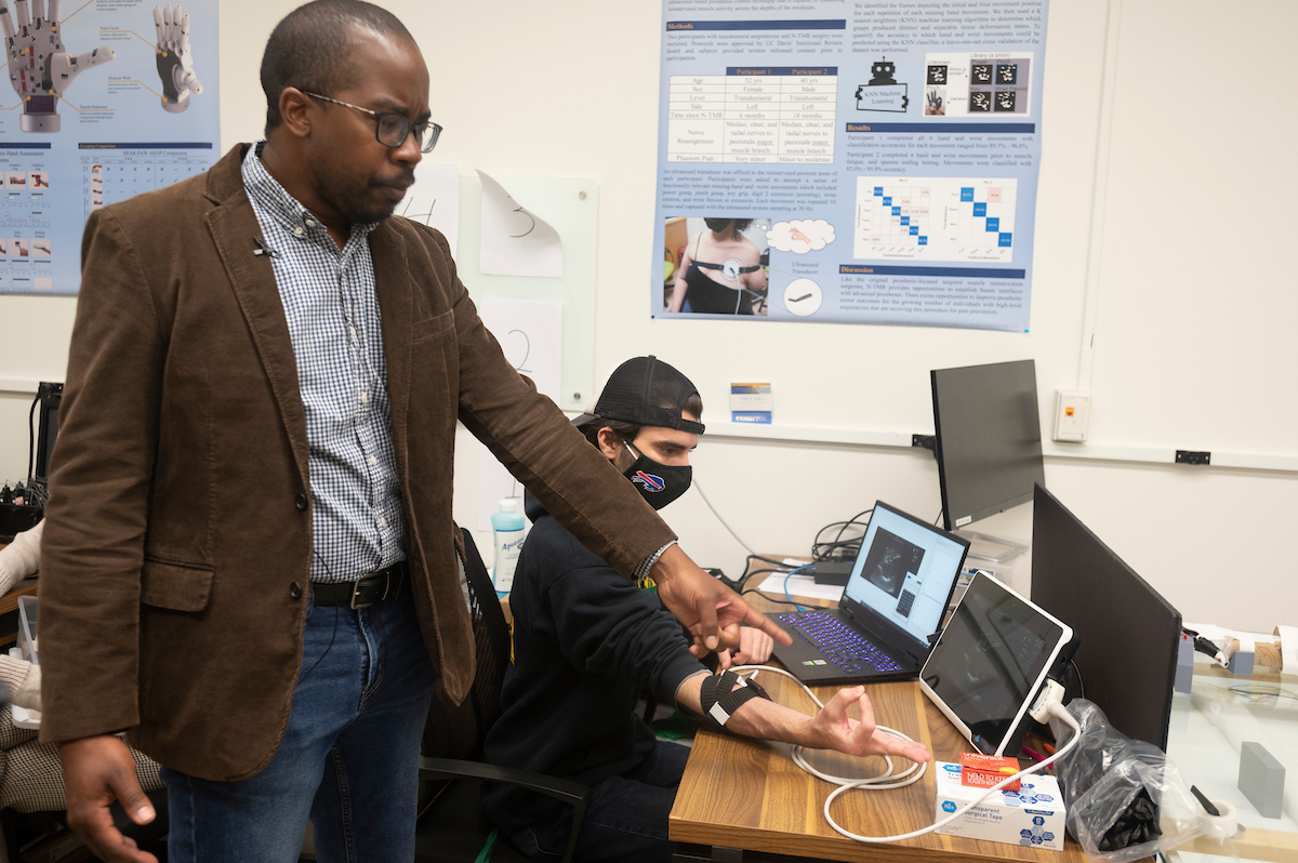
<question>how long is the thing, the laptop computer
(A) 0.4m
(B) 0.8m</question>
<answer>(A) 0.4m</answer>
<question>camera to the backlit laptop keyboard distance pls
(A) 1.0m
(B) 3.6m
(C) 1.9m
(D) 0.5m</question>
<answer>(C) 1.9m</answer>
<question>At what distance from the camera does the black computer monitor at 1108,621 appear?
(A) 1.4m
(B) 0.9m</question>
<answer>(A) 1.4m</answer>
<question>what is distance between the backlit laptop keyboard at 838,642 and the coiled white cable at 913,770
(A) 0.7m
(B) 0.5m</question>
<answer>(B) 0.5m</answer>
